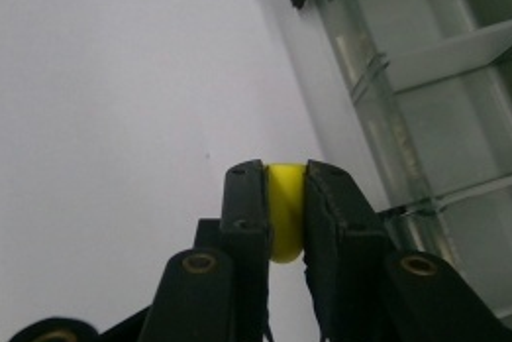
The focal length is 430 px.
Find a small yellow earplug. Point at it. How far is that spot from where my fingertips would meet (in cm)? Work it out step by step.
Where the fingertips would meet: pixel (274, 187), depth ~ 11.2 cm
Small yellow earplug: pixel (285, 175), depth ~ 9.0 cm
Ahead = object depth - fingertip depth = 9.0 - 11.2 = -2.2 cm
Right of the fingertips ~ 0.1 cm
Down from the fingertips ~ -0.4 cm
Straight-line distance = sqrt(ahead**2 + right**2 + down**2) = sqrt((-2.2)**2 + 0.1**2 + (-0.4)**2) = 2.2 cm
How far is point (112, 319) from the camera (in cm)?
16.6
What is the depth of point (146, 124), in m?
0.181
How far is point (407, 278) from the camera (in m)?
0.061
